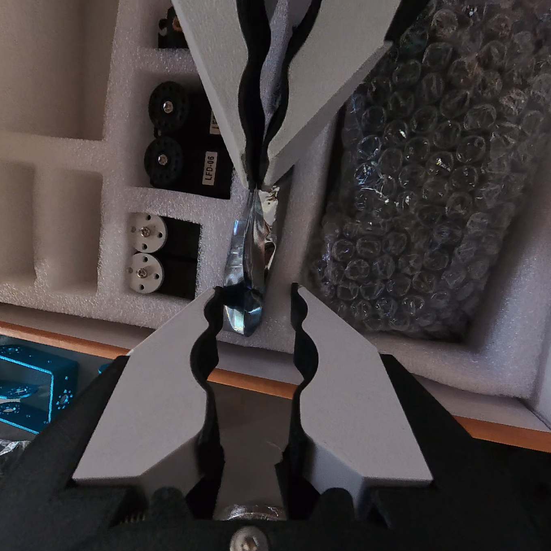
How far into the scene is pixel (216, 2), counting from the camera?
about 9.3cm
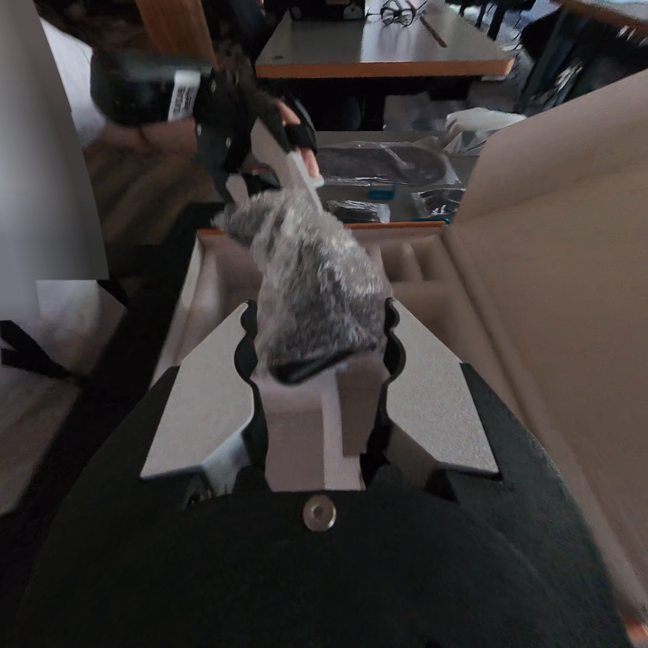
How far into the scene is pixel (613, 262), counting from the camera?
about 22.7cm
